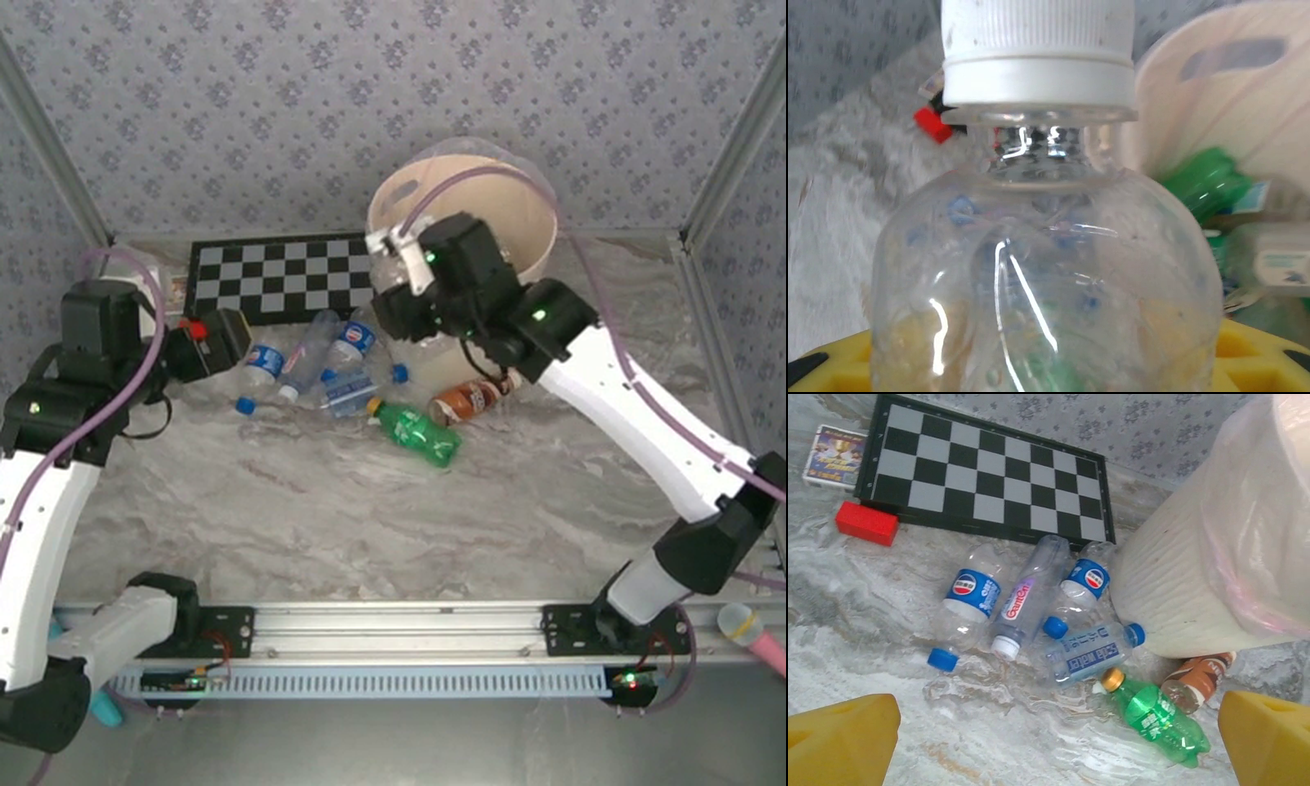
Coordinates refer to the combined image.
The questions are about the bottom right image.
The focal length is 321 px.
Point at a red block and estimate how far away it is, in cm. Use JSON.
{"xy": [866, 523], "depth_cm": 37.4}
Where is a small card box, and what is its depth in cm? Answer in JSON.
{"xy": [835, 455], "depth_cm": 40.1}
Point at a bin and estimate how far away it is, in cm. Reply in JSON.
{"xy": [1179, 582], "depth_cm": 36.6}
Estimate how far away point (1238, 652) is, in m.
0.570
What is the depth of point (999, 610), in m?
0.392
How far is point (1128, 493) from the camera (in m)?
0.617
